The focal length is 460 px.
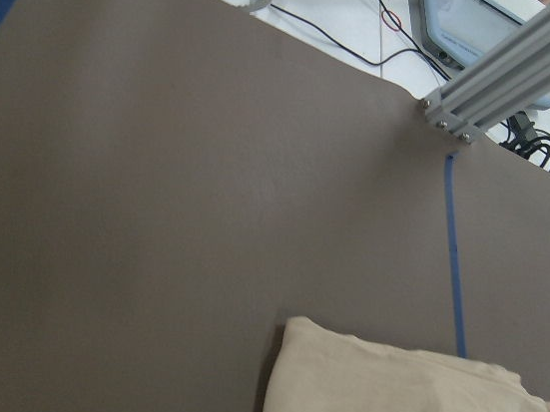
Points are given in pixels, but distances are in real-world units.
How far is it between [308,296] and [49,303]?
16.5 cm

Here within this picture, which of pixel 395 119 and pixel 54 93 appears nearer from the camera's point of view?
pixel 54 93

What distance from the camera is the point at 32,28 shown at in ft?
0.991

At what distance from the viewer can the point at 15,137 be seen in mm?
268

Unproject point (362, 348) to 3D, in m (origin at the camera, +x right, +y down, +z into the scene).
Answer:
(0.061, 0.100, 0.327)

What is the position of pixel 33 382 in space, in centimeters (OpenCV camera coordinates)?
(-11.8, 8.6, 22.4)

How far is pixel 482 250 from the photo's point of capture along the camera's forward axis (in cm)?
44.2

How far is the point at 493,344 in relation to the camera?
0.396 meters

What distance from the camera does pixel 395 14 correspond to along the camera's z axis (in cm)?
76.2

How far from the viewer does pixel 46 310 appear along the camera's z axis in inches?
9.44

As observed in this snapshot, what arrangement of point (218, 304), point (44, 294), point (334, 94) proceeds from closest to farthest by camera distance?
point (44, 294), point (218, 304), point (334, 94)

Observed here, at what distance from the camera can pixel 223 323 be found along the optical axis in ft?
0.935

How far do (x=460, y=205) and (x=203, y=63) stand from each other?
0.905 feet

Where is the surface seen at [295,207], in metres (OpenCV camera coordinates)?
(0.016, 0.002, 0.351)

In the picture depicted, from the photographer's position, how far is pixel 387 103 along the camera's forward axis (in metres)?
0.462

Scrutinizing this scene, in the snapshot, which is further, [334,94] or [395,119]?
[395,119]

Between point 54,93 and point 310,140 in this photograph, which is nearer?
point 54,93

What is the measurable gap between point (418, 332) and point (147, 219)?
0.222 m

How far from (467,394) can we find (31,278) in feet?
1.037

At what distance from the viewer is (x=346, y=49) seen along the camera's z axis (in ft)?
2.155

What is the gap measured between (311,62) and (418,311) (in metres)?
0.239

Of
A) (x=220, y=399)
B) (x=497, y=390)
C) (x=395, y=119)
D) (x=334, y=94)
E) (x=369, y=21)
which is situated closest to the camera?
(x=220, y=399)

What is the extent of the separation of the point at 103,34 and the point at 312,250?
216 mm
